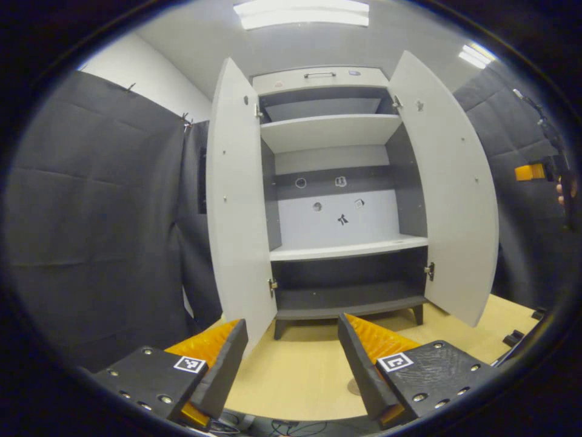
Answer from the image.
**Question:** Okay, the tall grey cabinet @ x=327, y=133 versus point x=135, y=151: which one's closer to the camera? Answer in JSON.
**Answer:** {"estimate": "tall grey cabinet @ x=327, y=133"}

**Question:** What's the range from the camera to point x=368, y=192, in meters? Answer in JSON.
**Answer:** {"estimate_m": 0.781}

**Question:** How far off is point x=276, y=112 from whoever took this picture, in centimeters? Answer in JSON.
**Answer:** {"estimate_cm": 75.0}

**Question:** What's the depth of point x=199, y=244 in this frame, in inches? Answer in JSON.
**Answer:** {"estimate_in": 42.5}

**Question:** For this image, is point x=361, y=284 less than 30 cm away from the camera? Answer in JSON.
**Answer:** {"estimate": false}

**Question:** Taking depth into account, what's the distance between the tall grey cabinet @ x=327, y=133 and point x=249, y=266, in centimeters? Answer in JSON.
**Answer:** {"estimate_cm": 60.3}

